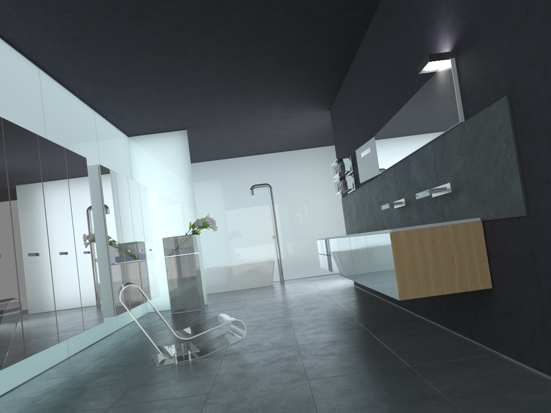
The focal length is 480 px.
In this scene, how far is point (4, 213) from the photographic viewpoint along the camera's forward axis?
4.23 m

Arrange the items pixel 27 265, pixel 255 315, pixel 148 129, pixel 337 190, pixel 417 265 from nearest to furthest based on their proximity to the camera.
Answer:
pixel 417 265
pixel 27 265
pixel 255 315
pixel 337 190
pixel 148 129

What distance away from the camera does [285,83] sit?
814cm

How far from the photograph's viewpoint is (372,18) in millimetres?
6105

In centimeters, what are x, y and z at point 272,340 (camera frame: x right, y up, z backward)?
(-4, -142, -548)

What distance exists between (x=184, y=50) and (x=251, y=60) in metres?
1.05

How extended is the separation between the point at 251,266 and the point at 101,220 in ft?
20.5

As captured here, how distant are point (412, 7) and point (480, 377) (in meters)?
3.45

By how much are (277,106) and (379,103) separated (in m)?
3.49

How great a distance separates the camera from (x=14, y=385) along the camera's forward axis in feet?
15.6

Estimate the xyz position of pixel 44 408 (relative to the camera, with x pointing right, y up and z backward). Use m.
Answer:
(-1.88, -1.56, -3.88)

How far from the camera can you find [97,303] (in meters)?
6.17

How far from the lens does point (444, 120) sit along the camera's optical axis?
415cm

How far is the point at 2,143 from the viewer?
435 cm

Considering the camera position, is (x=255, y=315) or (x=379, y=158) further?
(x=255, y=315)

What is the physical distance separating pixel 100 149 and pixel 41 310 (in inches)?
168

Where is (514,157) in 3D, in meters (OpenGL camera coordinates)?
(1.57, 0.39, -3.13)

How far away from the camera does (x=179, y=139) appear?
1024cm

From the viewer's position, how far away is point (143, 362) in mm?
5190

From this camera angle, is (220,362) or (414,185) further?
(414,185)

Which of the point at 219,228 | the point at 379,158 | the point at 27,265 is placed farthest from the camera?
the point at 219,228

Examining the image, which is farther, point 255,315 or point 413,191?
point 255,315

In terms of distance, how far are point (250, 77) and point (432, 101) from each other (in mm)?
3957
